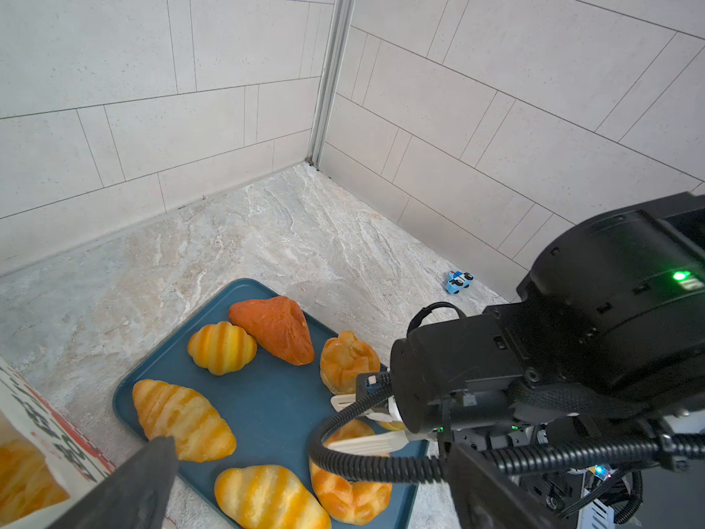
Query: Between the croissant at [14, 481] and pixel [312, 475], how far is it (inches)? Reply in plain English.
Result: I'd say 11.6 inches.
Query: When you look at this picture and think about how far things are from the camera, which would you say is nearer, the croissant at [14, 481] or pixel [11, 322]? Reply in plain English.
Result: It's the croissant at [14, 481].
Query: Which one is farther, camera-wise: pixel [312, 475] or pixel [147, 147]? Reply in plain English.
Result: That would be pixel [147, 147].
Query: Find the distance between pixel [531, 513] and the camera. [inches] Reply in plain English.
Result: The depth is 2.6 inches.
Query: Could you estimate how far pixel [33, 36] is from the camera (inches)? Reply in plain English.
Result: It's roughly 12.7 inches from the lens.
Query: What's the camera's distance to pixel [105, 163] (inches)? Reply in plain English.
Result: Roughly 17.8 inches from the viewpoint.
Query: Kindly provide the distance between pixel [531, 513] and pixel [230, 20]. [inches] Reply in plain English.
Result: Approximately 26.8 inches.
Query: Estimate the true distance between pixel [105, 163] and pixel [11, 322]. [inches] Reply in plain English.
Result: Just about 10.4 inches.
